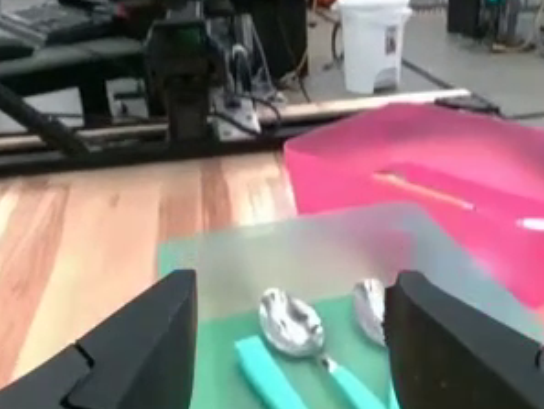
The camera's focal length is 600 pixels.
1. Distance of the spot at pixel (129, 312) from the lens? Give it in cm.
8.4
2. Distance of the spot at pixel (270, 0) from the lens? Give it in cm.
52.3
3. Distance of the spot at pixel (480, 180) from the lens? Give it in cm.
61.0
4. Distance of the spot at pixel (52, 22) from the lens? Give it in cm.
114.3
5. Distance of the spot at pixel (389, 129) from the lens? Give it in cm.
64.8
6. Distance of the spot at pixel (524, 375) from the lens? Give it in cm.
6.9
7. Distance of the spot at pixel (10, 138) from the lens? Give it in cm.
77.3
